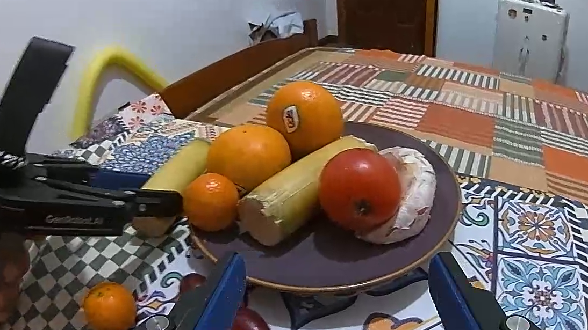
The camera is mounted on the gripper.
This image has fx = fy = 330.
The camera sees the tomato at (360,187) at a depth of 18 centimeters.
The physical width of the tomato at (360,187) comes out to 5 centimeters.
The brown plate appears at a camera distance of 20 centimeters.
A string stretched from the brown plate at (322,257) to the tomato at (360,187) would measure 5 centimeters.
